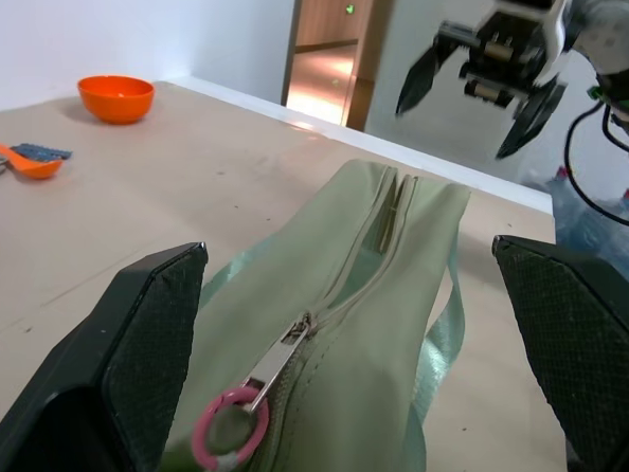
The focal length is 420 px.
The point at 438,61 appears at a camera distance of 335 millimetres.
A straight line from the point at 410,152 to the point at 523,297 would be 713 millimetres long.
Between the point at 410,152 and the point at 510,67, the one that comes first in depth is the point at 510,67.
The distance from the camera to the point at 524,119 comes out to 309 millimetres.
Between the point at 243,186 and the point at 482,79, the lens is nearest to the point at 482,79.
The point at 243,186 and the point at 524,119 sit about 328 millimetres from each other.
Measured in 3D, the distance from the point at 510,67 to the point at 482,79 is 22 millimetres.
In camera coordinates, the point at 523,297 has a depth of 91 millimetres.
